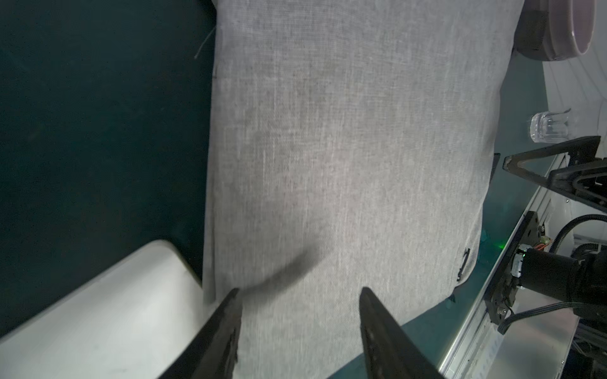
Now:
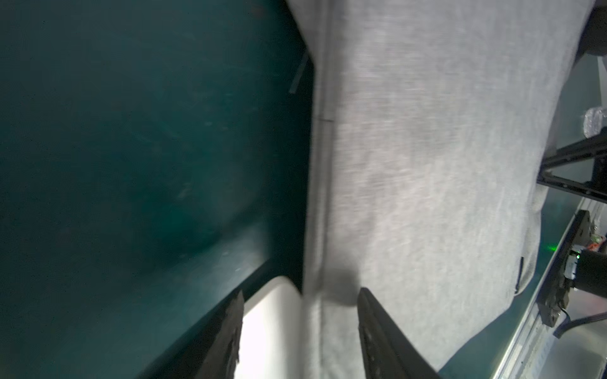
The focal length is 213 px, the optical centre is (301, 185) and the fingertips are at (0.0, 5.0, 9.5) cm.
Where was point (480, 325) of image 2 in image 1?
[412, 307]
